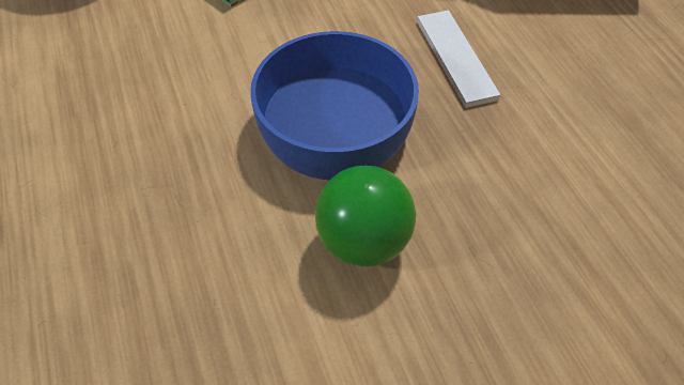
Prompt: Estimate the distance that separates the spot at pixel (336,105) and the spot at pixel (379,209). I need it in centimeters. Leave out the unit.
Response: 10.2

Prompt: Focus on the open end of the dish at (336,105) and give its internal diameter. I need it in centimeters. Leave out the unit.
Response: 8.1

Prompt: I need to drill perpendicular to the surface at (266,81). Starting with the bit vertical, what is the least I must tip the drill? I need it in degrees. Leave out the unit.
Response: 85

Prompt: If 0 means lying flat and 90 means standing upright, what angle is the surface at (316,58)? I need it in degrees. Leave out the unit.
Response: 81

